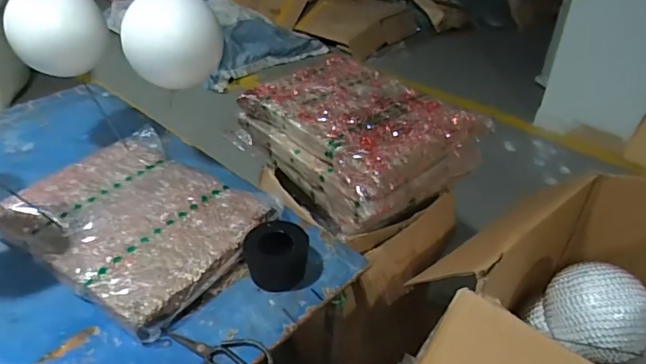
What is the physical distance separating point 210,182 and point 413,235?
1.609 ft

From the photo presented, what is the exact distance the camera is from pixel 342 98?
1.211 metres

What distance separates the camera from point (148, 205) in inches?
38.59

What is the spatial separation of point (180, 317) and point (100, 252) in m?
0.205

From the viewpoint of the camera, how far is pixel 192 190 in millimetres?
1016

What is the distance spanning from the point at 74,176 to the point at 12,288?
292 mm

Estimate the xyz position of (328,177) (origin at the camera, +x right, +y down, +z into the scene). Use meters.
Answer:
(0.013, -0.009, 1.052)

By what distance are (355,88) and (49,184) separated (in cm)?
78.5

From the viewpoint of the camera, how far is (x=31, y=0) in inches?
40.35

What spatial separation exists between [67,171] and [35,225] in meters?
0.209

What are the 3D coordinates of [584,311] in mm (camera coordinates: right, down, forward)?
(540, 268, 965)

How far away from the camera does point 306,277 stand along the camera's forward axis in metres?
0.879

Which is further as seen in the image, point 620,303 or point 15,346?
point 620,303

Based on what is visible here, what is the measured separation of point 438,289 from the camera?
1.408 metres

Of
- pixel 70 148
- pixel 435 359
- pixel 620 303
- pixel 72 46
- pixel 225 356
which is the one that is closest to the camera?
pixel 225 356

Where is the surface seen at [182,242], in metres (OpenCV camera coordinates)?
(-0.265, 0.114, 0.880)

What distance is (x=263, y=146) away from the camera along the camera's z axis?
4.210 feet

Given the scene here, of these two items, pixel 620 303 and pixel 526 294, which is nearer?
pixel 620 303

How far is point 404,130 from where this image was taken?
3.549 feet

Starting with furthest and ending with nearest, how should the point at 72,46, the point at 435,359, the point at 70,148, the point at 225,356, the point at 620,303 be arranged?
the point at 70,148 > the point at 72,46 > the point at 620,303 > the point at 435,359 > the point at 225,356

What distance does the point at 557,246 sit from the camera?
125.9 centimetres

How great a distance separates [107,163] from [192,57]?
0.365 metres
